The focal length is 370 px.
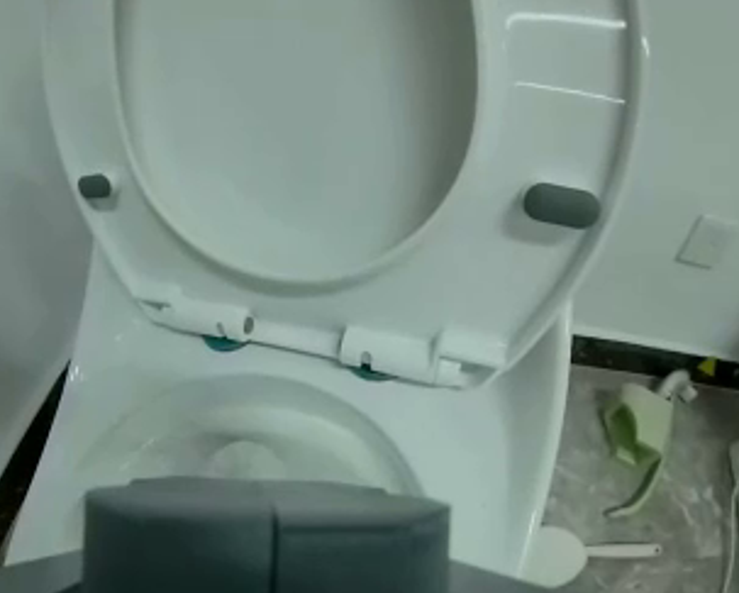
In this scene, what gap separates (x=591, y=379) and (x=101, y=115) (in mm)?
949

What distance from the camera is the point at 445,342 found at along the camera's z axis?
0.255 meters

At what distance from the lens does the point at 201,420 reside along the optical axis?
332mm

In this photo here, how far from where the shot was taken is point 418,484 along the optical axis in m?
0.243

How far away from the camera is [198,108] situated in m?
0.227

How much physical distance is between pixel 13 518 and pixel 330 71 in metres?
0.959

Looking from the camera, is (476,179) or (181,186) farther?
(181,186)

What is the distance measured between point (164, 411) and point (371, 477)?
0.680 feet

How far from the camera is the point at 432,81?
19.6 centimetres

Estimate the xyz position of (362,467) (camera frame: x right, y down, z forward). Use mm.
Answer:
(-1, 153, 315)

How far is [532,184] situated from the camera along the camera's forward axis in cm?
19.0

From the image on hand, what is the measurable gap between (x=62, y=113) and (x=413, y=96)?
256 mm

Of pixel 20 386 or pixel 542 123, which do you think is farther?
pixel 20 386

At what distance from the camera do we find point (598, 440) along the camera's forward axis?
2.269 ft

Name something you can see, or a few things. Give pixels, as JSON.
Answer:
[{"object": "white oval toilet seat", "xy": [557, 32]}]

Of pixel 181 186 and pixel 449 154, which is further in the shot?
pixel 181 186

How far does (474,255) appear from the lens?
0.221 meters

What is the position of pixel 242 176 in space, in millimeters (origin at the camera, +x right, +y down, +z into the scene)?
(-86, -88, 249)
